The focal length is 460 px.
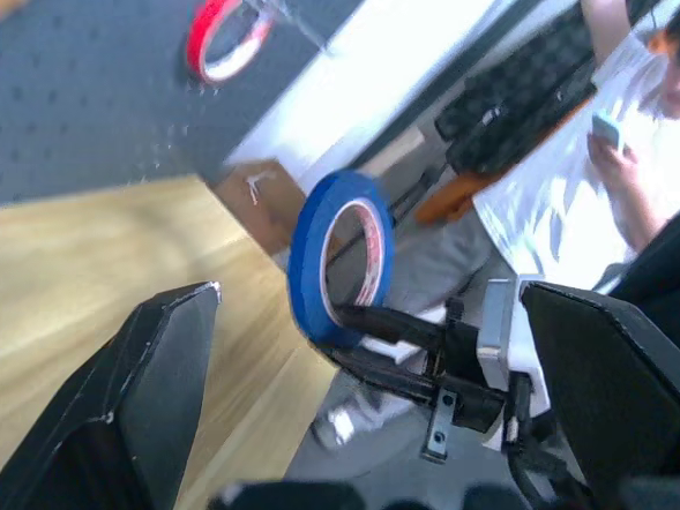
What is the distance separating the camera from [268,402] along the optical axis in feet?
1.303

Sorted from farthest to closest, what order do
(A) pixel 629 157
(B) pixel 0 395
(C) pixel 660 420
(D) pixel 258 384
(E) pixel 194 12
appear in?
(A) pixel 629 157 → (D) pixel 258 384 → (E) pixel 194 12 → (B) pixel 0 395 → (C) pixel 660 420

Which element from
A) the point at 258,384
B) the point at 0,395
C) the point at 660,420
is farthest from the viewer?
the point at 258,384

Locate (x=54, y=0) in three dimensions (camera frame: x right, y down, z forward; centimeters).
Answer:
(-14.0, -12.5, 22.0)

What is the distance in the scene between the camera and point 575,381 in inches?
3.42

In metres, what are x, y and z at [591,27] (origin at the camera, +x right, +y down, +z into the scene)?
(0.575, -0.523, 1.038)

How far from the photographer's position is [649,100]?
0.900 m

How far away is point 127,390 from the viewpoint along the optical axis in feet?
0.208

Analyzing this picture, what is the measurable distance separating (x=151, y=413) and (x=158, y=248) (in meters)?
0.378

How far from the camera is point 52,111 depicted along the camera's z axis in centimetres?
28.2

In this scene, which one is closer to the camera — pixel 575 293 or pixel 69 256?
pixel 575 293

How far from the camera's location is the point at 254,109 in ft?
1.734

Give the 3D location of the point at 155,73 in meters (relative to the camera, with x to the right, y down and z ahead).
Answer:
(-0.135, -0.133, 0.330)

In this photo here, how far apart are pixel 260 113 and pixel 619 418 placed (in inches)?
21.45

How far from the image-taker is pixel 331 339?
0.254 m

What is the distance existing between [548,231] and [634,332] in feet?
3.357

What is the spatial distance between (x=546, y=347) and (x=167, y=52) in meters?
0.322

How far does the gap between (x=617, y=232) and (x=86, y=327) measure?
1018 millimetres

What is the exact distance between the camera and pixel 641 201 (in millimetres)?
906

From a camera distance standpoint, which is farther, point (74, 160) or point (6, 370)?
point (74, 160)

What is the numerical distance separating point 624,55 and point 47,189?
3.685 feet

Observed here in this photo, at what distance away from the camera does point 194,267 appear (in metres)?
0.443

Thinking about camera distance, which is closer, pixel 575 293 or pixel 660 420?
pixel 660 420
